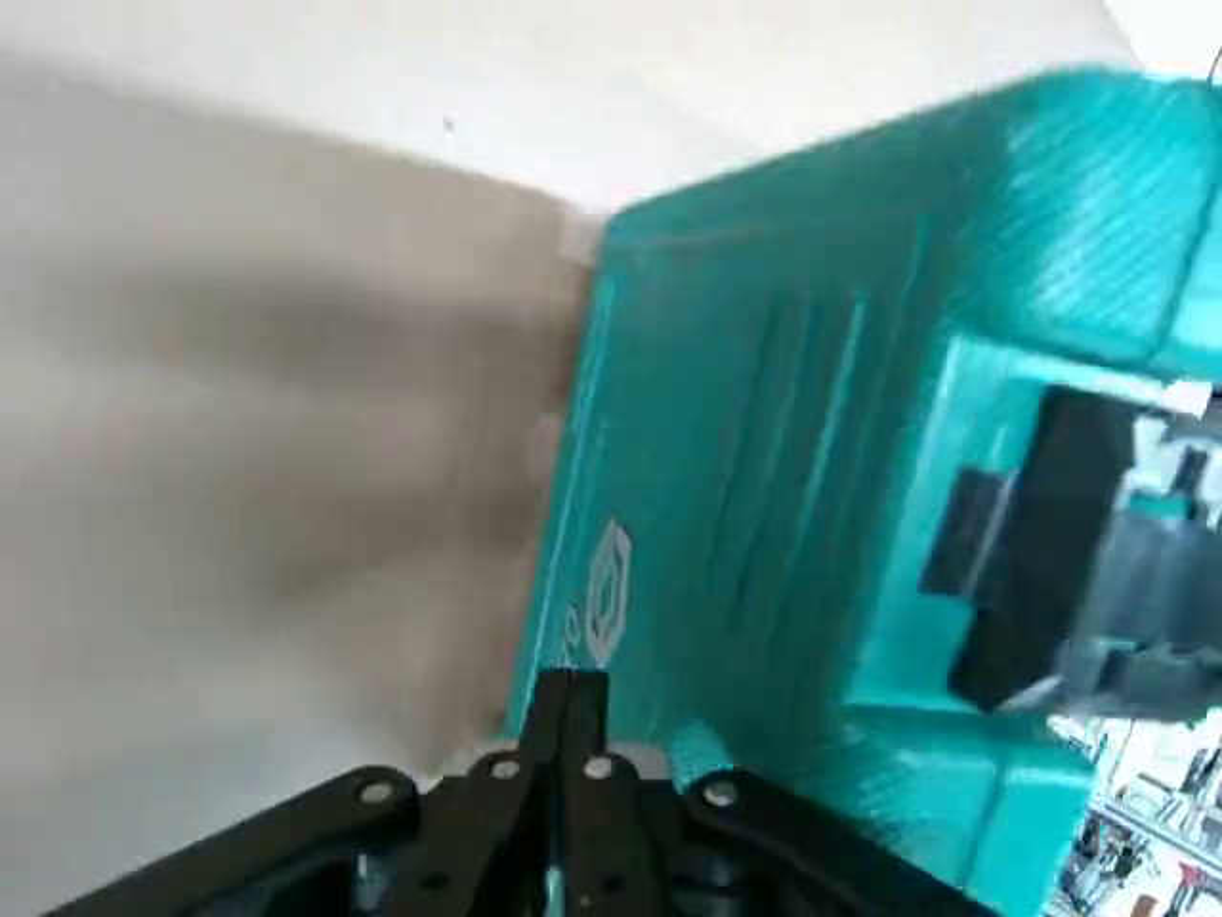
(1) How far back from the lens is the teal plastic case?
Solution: 141mm
